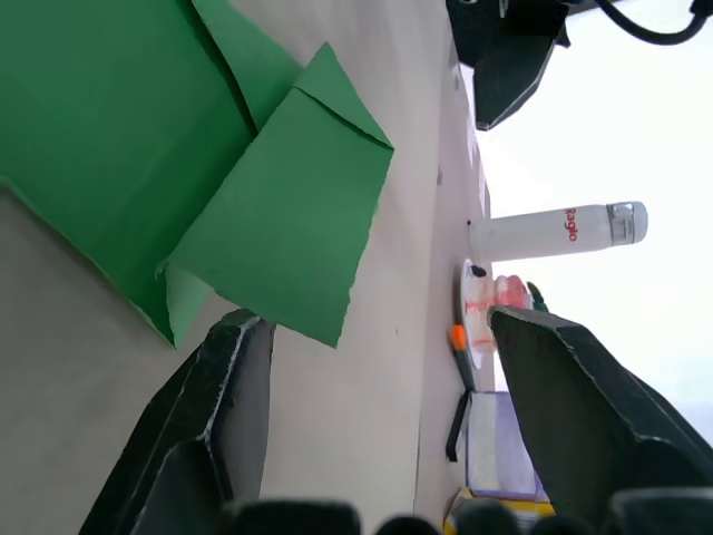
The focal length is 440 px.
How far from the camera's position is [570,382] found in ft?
0.226

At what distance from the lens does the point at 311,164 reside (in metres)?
0.142

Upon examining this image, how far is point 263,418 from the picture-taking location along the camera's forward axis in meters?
0.086

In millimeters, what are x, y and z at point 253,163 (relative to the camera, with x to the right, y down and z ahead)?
(-30, -29, 125)

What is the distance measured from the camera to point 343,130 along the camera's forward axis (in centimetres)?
16.2

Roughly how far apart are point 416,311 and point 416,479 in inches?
4.27

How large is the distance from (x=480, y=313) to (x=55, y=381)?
0.419 m

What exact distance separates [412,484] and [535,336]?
0.218 meters

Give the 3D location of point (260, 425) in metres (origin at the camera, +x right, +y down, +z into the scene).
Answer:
(-0.018, 0.030, 0.083)

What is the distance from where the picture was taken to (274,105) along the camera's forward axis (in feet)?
0.482

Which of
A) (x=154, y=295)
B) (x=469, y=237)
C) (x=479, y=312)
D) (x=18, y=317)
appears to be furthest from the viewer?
(x=469, y=237)

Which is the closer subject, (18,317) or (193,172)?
(18,317)

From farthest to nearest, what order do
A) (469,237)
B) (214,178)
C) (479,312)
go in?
(469,237)
(479,312)
(214,178)

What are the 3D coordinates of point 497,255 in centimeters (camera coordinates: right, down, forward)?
(19.8, -1.2, 62.0)

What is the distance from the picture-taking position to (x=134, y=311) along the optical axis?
0.088m

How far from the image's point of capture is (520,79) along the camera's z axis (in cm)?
19.5

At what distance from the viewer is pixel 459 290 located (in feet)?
1.654

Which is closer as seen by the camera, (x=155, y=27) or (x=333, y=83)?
(x=155, y=27)

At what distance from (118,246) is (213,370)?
0.120ft

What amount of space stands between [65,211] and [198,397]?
0.046 metres

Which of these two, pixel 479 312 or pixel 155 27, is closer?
pixel 155 27

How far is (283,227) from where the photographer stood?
0.391ft
